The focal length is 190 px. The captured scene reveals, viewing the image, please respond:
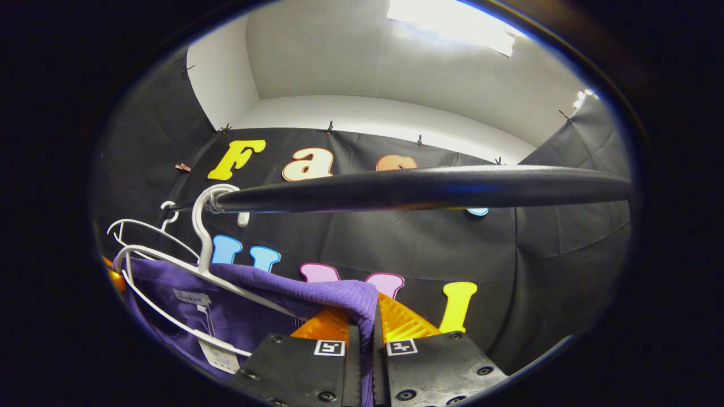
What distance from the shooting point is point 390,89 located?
1.572 meters

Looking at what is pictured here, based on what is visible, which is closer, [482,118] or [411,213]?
[411,213]

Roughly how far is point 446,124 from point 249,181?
1817mm

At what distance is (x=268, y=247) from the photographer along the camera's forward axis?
1.741 ft

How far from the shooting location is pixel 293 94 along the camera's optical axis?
174.4cm

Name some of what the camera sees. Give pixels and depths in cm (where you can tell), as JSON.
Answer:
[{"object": "hanger", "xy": [203, 272]}, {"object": "black rod", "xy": [424, 189], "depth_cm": 5.2}]

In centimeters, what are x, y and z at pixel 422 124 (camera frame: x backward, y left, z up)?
(-149.1, -57.1, 91.6)

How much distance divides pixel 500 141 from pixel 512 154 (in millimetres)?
232

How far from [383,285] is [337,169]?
0.525 metres

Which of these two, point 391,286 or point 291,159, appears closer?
point 391,286

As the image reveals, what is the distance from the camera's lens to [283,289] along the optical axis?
107mm

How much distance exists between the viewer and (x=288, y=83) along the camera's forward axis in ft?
5.095

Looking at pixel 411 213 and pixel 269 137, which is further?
pixel 269 137

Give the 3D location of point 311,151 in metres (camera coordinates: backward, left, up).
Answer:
(-0.759, 0.233, 0.290)

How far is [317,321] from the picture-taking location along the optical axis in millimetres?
89

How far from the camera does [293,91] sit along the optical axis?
5.557 ft

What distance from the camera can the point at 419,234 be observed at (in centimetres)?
59.5

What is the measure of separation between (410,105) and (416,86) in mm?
279
